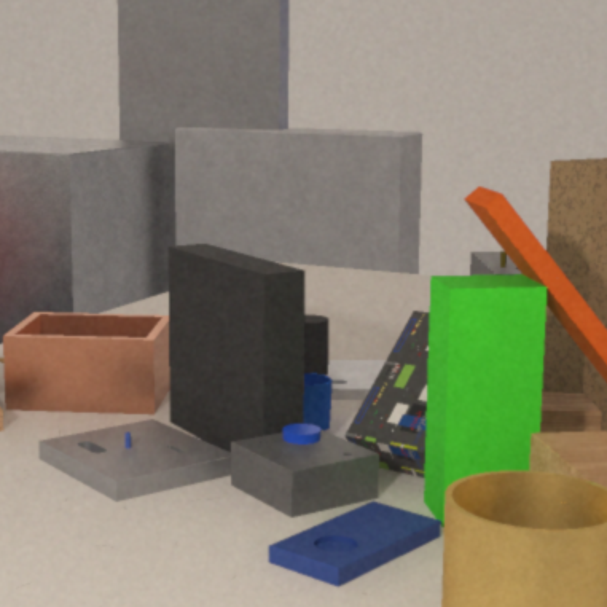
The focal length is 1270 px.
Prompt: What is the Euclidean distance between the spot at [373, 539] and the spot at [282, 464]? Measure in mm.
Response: 92 mm.

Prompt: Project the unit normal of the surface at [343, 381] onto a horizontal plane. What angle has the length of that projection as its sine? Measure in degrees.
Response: 2 deg.

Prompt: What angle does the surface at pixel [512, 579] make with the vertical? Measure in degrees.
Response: 0 deg.

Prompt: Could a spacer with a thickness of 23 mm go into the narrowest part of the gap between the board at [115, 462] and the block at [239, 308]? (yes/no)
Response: No.

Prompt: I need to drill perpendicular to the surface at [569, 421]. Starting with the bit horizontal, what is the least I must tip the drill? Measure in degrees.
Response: 0 deg.

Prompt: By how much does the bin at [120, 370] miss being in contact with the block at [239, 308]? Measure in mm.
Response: 24 mm.

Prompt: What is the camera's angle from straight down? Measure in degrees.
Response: 79 deg.

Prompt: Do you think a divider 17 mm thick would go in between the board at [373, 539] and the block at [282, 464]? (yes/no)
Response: Yes.

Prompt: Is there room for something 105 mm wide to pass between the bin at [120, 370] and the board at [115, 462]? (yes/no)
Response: No.

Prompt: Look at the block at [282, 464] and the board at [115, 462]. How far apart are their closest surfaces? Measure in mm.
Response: 16 mm.

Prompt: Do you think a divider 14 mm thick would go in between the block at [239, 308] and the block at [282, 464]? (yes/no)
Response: No.

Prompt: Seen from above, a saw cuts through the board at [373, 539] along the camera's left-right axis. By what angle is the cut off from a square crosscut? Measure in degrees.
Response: 39 deg.

